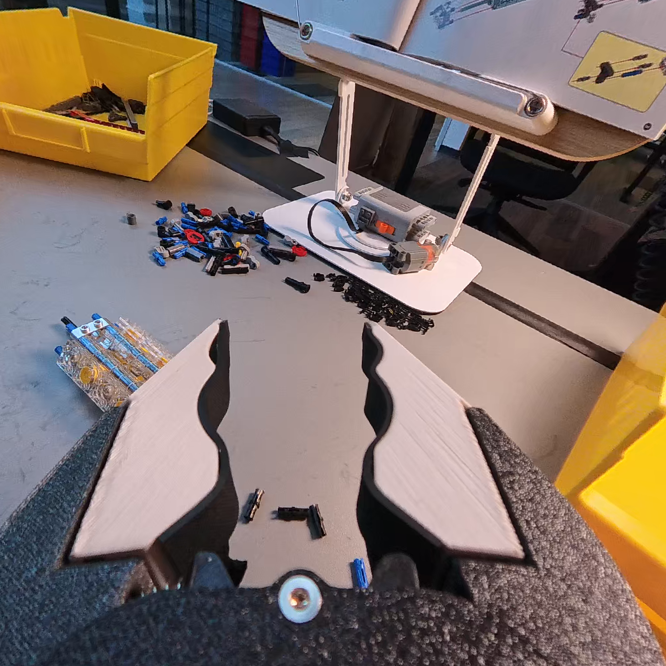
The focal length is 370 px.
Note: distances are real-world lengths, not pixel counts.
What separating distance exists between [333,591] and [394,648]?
0.010 m

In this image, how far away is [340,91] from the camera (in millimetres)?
367

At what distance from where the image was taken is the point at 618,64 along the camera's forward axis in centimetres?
25.8

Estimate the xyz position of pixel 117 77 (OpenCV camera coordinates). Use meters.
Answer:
(-0.340, -0.390, 0.575)

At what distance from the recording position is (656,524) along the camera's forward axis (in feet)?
0.769

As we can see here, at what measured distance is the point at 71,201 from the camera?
351mm

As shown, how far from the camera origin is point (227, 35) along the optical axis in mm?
4544

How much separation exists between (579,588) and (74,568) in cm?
8.0

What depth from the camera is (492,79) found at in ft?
0.918

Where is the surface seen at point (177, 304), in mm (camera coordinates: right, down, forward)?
(-125, -20, 280)

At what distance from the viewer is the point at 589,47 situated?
26.2 centimetres

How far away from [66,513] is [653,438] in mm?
375

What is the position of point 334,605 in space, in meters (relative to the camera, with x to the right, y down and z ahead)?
(0.000, 0.038, 0.048)

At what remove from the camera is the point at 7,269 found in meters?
0.260

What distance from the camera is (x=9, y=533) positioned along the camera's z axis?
0.055 metres
